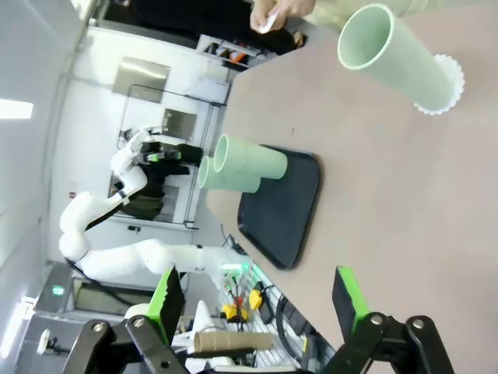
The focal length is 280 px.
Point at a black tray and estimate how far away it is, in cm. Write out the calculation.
Location: (275, 214)
Endpoints: (263, 254), (292, 150)
Apparent size = sqrt((292 - 263)^2 + (254 - 150)^2) = 108 px
Physical size ≈ 25.9 cm
Distance from the camera = focal length * physical size / apparent size = 280 * 25.9 / 108 = 67.1 cm
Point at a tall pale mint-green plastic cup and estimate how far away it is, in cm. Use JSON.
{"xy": [414, 65], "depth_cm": 24.8}
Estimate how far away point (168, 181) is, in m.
4.325
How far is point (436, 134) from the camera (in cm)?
32.2
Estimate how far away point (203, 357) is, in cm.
73.4
